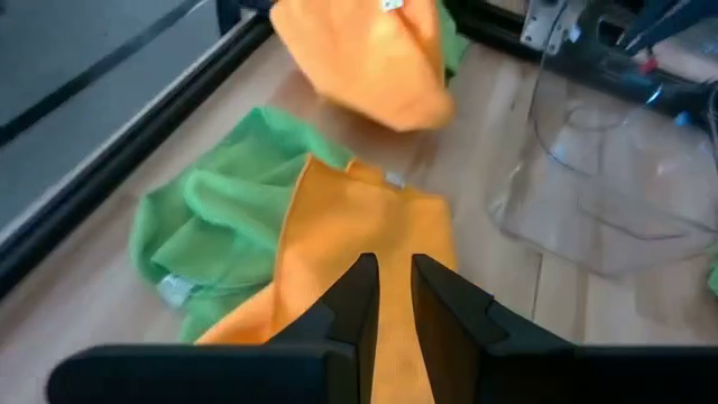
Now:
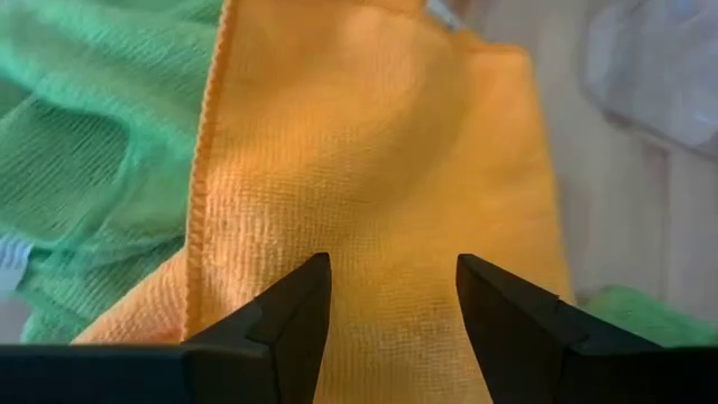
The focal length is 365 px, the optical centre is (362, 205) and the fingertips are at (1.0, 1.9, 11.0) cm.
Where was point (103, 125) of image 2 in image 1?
[226, 230]
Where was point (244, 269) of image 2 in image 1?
[300, 297]
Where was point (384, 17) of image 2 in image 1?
[364, 185]
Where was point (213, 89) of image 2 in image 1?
[288, 215]
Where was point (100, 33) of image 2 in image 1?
[231, 190]
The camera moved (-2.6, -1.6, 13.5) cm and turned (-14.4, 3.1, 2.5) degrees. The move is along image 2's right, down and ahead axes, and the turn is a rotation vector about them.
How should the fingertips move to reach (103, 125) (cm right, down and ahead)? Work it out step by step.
Same point in image 1: (226, 230)
Lens distortion: small
With the camera's turn undone = (226, 230) rotated by (14.4, -3.1, -2.5) degrees = (200, 144)
Shift in x = 200 - 103 = 97 px
Pixels from centre = 200 - 362 = -162 px
Depth = (focal length * move right - pixels from centre * move ahead) / shift = (365 * (-2.6) - (-162) * 13.5) / 97 = (-949 - (-2187)) / 97 = 1238 / 97 = 12.8 cm
Right of the camera ~ -9.2 cm
Down from the camera ~ -2.9 cm
Offset = (right, down, depth) - fingertips = (-9.2, -2.9, 12.8) - (1.0, 1.9, 11.0) = (-10.2, -4.8, 1.8) cm
Would closing now pinch that exact spot? no
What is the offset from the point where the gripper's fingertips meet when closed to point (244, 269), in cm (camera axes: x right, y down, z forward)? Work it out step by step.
Same point in image 1: (300, 297)
Lens distortion: small
With the camera's turn undone = (300, 297) rotated by (14.4, -3.1, -2.5) degrees = (284, 207)
Shift in y = 207 - 269 = -62 px
Pixels from centre = 207 - 205 = 2 px
Depth = (focal length * move down - pixels from centre * move ahead) / shift = (365 * (-1.6) - 2 * 13.5) / (-62) = (-584 - 27) / (-62) = -611 / (-62) = 9.9 cm
Right of the camera = (x - centre x) * depth / focal length = (244 - 362) * 9.9 / 365 = -3.2 cm
Down from the camera = (y - centre y) * depth / focal length = (269 - 205) * 9.9 / 365 = 1.7 cm
Offset = (right, down, depth) - fingertips = (-3.2, 1.7, 9.9) - (1.0, 1.9, 11.0) = (-4.2, -0.2, -1.1) cm
Would closing now pinch that exact spot? maybe
